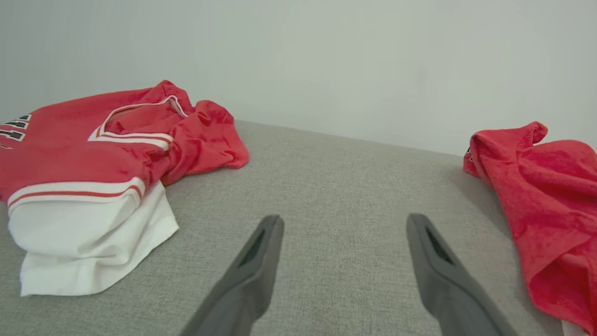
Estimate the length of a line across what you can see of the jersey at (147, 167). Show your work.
True size ≈ 23.0 cm
Edge pixels: (8, 224), (237, 132)
Size in the image = sqrt((237 - 8)^2 + (224 - 132)^2) = 247 px
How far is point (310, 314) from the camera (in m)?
0.201
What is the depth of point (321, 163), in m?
0.364
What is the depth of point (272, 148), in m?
0.383
